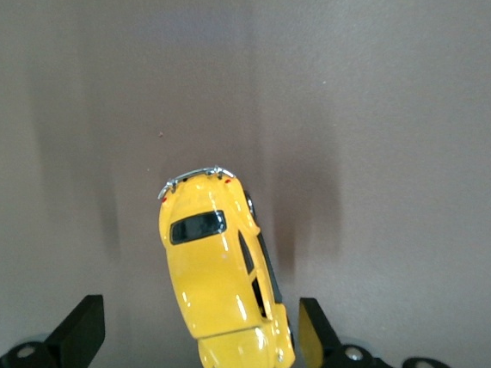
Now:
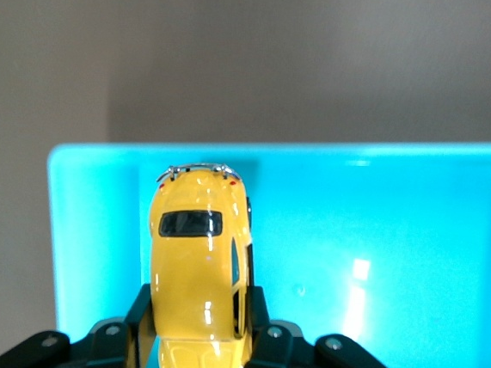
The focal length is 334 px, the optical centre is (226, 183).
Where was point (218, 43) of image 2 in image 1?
[166, 320]
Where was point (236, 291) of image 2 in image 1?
moved
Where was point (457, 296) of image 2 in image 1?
out of view
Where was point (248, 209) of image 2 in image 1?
moved
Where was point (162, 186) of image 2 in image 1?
moved
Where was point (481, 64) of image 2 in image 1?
out of view
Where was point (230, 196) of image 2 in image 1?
moved
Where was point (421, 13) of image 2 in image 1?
[465, 266]
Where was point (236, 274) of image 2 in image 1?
moved
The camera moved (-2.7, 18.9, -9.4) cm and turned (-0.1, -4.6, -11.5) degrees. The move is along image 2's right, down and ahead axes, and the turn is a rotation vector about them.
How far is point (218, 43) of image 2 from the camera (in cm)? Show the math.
Same point in image 1: (166, 320)
Lens distortion: small
With the camera's turn undone = (166, 320) rotated by (0.1, 4.6, 11.5) degrees = (168, 306)
Parallax in y = 306 − 43 = 263 px
Pixels from centre = 306 − 183 = 123 px
Depth = (focal length × move down − pixels from centre × move ahead) ÷ parallax = (334 × 18.9 − 123 × (-9.4)) ÷ 263 = (6312.6 − (-1156.2)) ÷ 263 = 7468.8 ÷ 263 = 28.4 cm
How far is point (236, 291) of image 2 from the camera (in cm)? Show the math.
Same point in image 1: it moved, so can't triangulate
Estimated depth ≈ 13.9 cm
